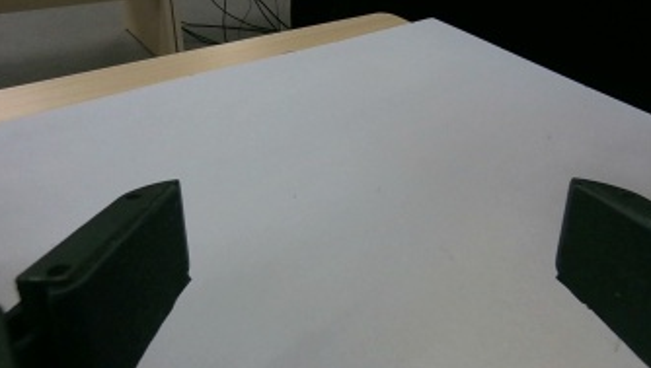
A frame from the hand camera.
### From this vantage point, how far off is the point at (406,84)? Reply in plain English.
Depth: 478 millimetres.

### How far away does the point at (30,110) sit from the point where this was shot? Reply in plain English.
413 millimetres.

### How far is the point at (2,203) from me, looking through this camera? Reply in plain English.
Maybe 286 millimetres.

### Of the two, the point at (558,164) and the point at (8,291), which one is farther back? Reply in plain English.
Probably the point at (558,164).

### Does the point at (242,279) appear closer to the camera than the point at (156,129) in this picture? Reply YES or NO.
YES.

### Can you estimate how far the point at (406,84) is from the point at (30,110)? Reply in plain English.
386 millimetres or so.

